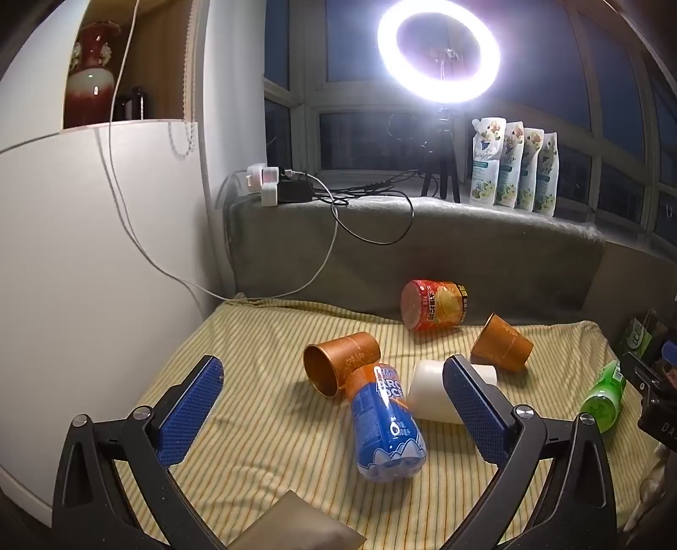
A gripper starting at the camera moves straight at a fixed speed. Which of the copper cup at [334, 369] or the blue bottle at [391, 451] takes less time to reach?
the blue bottle
First claim: the blue bottle at [391, 451] is nearer the camera than the red can at [428, 304]. Second claim: the red can at [428, 304] is nearer the camera than the blue bottle at [391, 451]. Which is true, the first claim or the second claim?
the first claim
